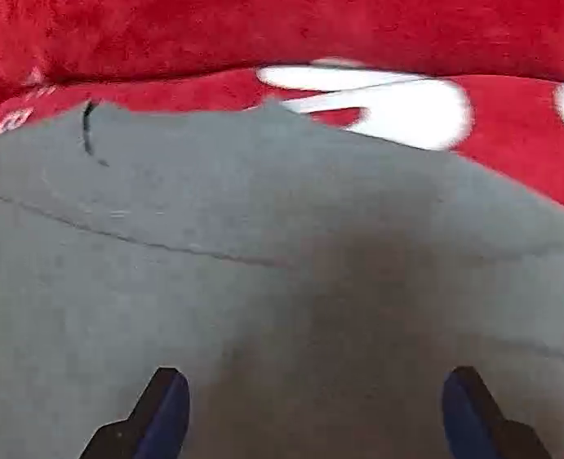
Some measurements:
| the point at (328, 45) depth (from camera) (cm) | 28 |
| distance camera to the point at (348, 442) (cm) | 15 |
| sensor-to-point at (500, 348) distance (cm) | 16 |
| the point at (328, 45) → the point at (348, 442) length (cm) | 22 |
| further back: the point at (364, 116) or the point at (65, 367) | point at (364, 116) |
